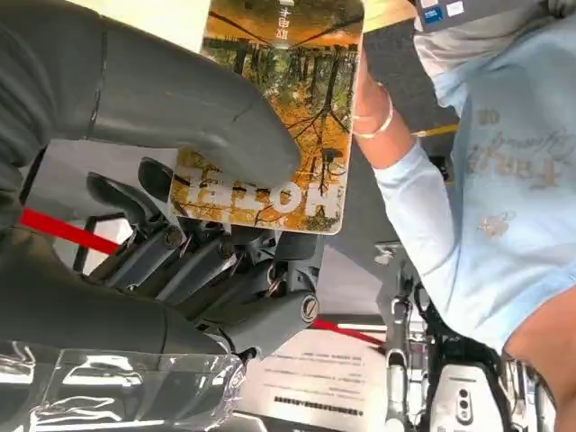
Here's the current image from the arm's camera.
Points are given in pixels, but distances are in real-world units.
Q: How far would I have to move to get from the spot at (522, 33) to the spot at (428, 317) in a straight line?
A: 1448 mm.
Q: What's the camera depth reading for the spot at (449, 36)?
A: 671 mm.
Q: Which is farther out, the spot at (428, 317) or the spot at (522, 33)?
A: The spot at (428, 317).
